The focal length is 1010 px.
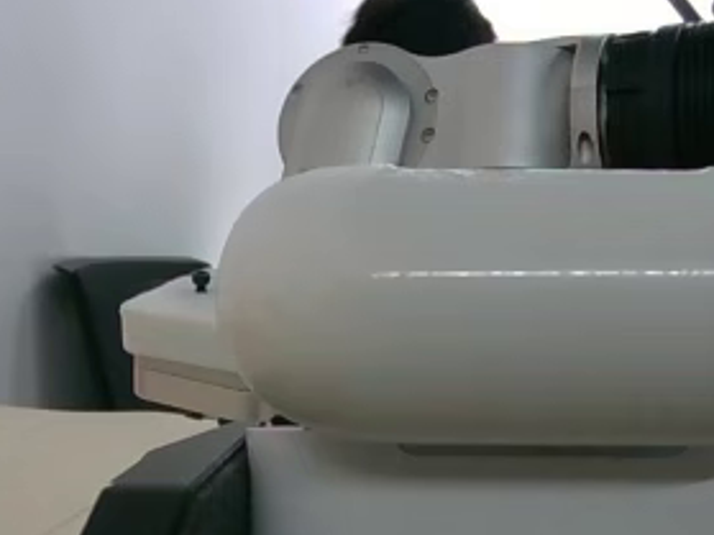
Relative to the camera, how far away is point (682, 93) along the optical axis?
0.285 metres

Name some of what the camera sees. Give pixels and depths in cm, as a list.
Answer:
- case (541, 472): 8.4 cm

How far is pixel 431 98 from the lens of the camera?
321 mm

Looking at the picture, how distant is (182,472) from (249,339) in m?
0.013

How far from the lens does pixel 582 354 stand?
76 millimetres

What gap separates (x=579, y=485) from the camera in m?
0.083

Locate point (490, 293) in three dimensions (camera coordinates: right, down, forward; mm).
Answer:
(10, 2, 77)

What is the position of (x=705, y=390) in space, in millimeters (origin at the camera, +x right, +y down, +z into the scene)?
(27, 9, 76)

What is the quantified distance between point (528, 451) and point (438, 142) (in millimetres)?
241

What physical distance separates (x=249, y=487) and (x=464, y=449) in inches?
0.80

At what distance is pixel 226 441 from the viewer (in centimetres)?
9.2

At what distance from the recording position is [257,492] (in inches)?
3.53

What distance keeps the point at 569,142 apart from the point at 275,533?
23.7 cm

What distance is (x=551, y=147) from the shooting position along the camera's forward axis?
0.306 m

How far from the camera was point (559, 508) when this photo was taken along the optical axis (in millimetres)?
83
